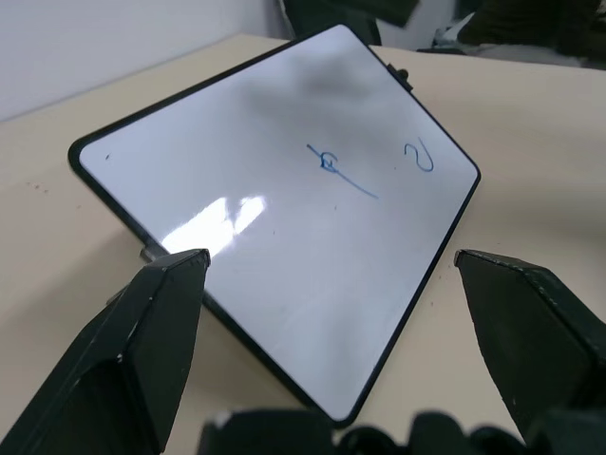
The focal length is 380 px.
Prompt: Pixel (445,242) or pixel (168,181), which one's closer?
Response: Pixel (168,181)

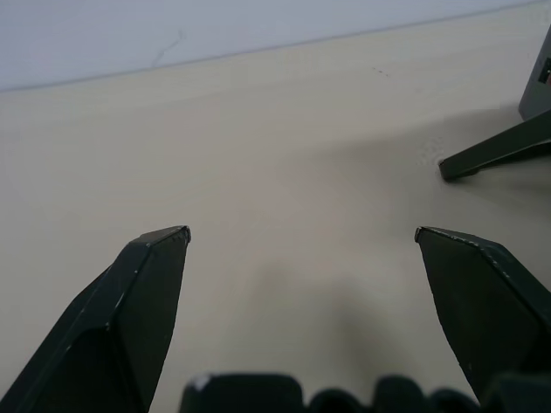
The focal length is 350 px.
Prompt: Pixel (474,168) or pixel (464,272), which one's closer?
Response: Pixel (464,272)

